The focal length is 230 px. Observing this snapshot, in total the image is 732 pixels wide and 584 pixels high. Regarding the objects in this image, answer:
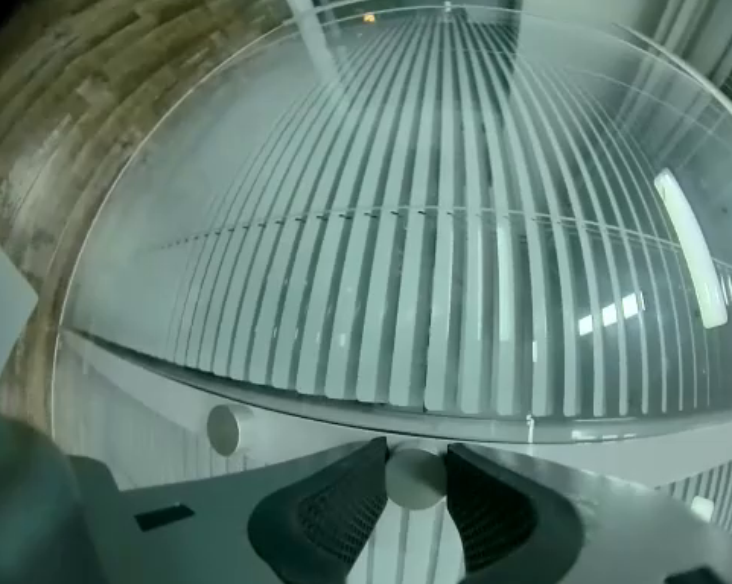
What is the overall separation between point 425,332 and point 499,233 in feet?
0.30

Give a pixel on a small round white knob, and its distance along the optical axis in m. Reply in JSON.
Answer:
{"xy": [414, 479], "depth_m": 0.080}

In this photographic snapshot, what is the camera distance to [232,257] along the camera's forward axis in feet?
0.72

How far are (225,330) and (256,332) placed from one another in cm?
3.7

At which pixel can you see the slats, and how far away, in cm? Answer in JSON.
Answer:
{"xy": [457, 239], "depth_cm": 15.6}

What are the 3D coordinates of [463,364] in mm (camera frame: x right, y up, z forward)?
(57, -43, 124)

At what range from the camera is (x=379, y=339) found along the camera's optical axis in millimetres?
145

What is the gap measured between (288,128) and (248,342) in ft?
0.93

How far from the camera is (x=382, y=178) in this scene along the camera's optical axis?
0.653ft

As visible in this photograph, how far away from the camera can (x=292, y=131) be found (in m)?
0.28

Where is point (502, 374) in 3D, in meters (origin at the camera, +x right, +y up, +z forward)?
(0.080, -0.048, 0.113)

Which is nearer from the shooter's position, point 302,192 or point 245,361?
point 245,361

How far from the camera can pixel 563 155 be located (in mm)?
158

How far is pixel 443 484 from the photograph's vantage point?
0.250 ft

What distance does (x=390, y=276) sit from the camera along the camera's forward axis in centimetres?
16.1

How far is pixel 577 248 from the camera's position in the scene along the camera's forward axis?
12.5 cm

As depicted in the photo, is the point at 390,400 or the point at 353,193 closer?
the point at 390,400

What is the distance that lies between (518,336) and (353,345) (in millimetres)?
106

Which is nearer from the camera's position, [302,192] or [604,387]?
[604,387]
